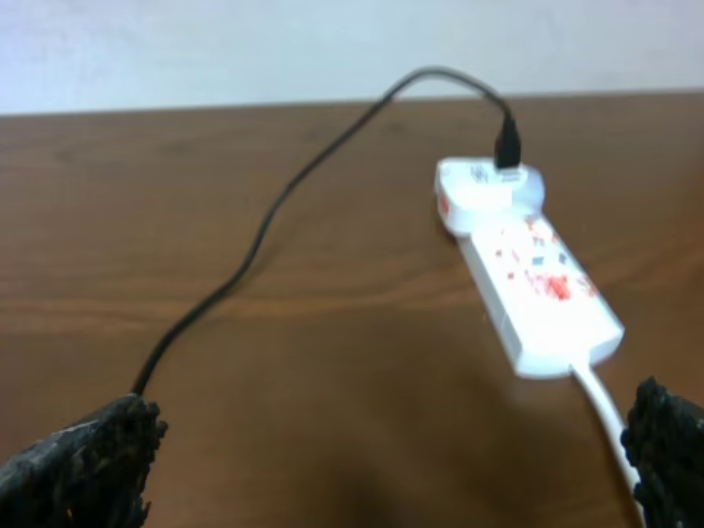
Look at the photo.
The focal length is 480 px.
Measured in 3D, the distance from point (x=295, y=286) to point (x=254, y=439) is 11 centimetres.
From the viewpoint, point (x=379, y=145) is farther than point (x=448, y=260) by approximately 15 centimetres.
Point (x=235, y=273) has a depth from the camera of 34 centimetres.
